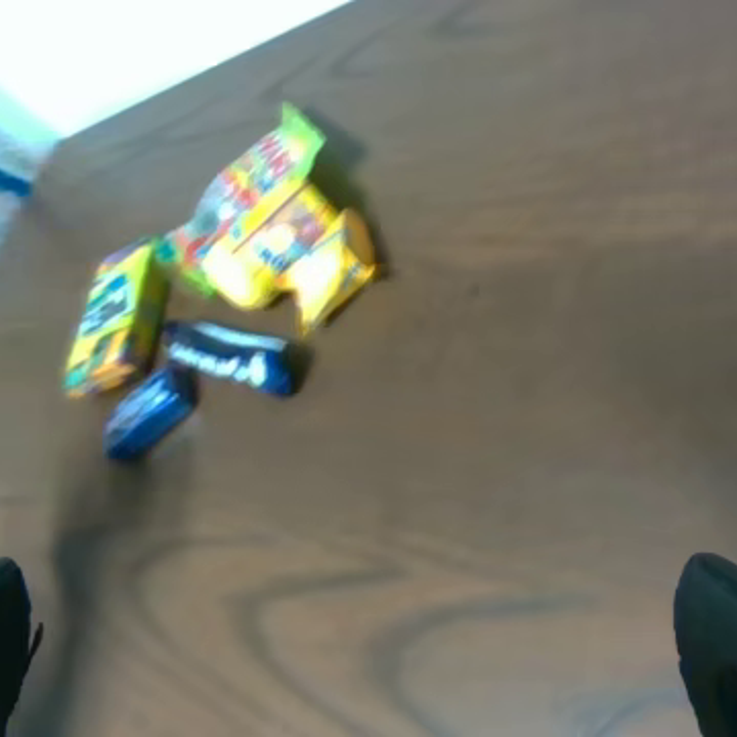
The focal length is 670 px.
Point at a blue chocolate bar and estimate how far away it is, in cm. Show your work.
Pixel: (158, 402)
Edges: (106, 449), (192, 376)
Apparent size = sqrt((192 - 106)^2 + (449 - 376)^2) = 113 px
True size ≈ 8.3 cm
Distance from the camera = focal length * true size / apparent size = 670 * 8.3 / 113 = 49.2 cm
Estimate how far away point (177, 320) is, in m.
0.558
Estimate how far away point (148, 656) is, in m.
0.402
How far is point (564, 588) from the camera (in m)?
0.278
